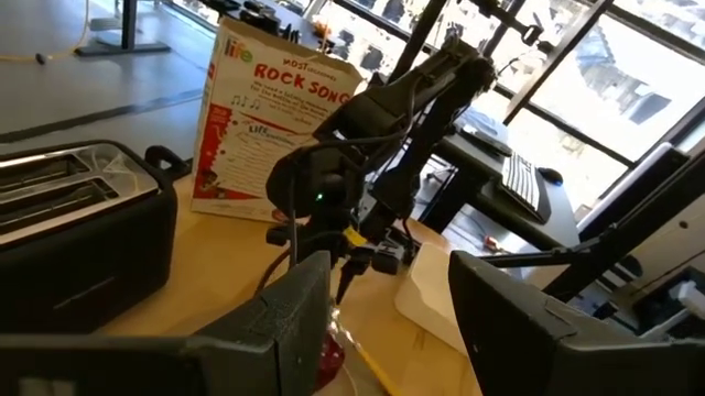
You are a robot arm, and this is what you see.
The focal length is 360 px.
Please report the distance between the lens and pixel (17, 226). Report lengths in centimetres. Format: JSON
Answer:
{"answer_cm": 29.9}
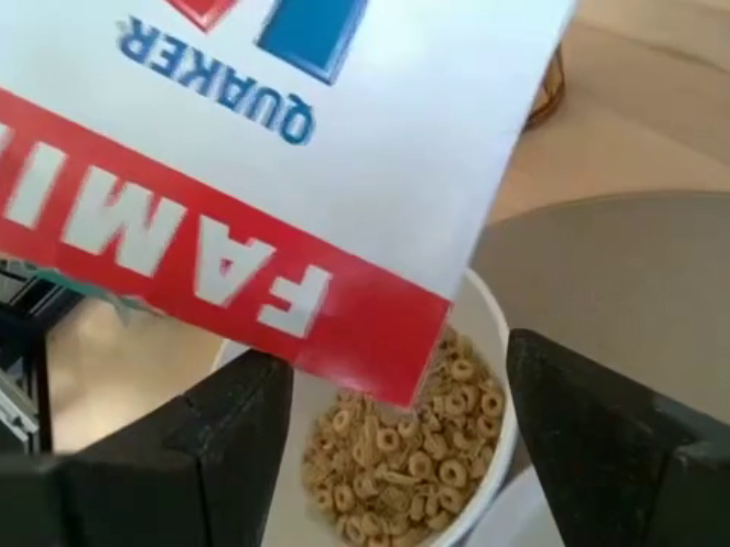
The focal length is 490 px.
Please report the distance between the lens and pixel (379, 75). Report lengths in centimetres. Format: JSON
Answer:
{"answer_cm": 8.7}
